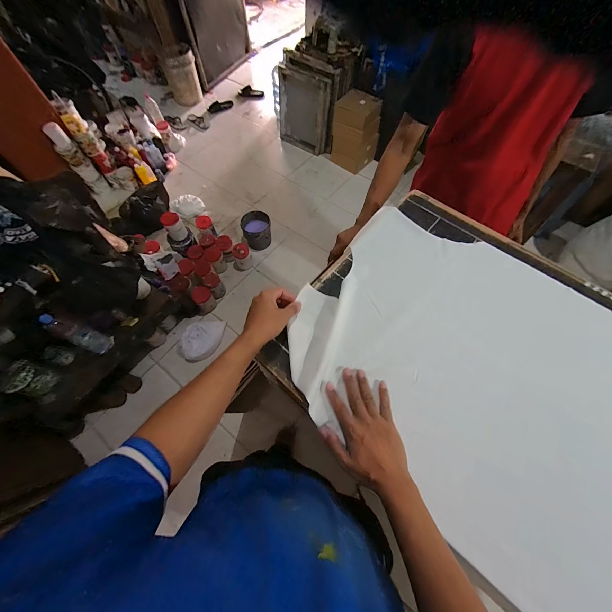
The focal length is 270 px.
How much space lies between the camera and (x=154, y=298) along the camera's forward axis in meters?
1.41

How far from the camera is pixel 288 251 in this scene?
191.6 cm

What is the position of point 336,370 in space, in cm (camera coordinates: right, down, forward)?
(5.7, 12.0, 50.2)

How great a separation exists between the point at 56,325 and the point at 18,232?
0.40 metres

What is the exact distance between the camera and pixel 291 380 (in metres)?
0.49

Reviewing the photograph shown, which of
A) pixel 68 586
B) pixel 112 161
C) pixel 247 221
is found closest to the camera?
pixel 68 586

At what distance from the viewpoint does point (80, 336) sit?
1.19 m

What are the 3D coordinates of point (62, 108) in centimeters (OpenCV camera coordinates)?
(-161.3, -130.8, 179.2)

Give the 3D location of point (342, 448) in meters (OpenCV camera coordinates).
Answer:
(0.058, 0.226, 0.430)

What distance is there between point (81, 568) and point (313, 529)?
21.9 cm

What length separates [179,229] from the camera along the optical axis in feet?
5.32

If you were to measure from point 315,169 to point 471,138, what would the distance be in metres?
1.79

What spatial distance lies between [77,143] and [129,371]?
1661mm

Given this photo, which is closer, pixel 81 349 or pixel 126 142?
pixel 81 349

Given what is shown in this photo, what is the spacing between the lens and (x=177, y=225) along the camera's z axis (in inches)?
63.08

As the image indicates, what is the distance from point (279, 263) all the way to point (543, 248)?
1949 millimetres

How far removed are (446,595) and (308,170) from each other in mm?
2536

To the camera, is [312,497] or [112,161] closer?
[312,497]

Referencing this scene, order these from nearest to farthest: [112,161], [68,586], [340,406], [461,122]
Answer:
[68,586] < [340,406] < [461,122] < [112,161]

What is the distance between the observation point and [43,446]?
1238 mm

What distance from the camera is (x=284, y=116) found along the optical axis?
2380 millimetres

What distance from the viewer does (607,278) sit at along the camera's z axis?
63.30 inches

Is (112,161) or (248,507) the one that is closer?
(248,507)
